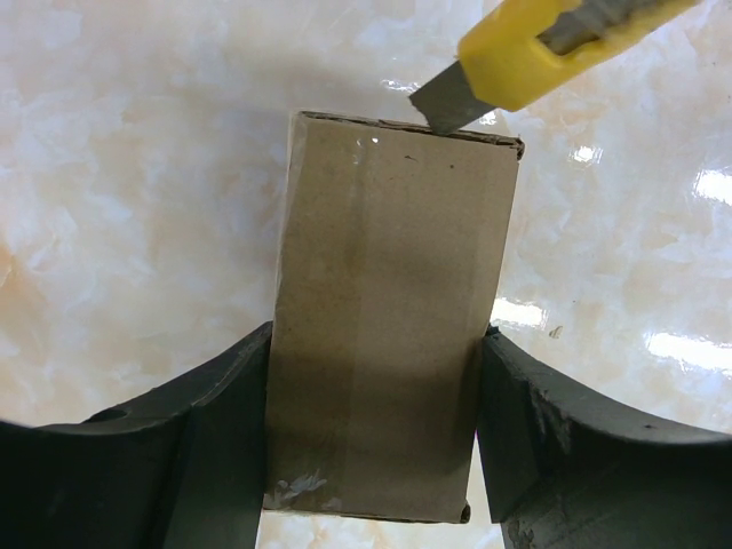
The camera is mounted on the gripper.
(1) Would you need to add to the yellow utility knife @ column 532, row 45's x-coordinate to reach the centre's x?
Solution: no
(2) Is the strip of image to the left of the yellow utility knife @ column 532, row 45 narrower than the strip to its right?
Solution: no
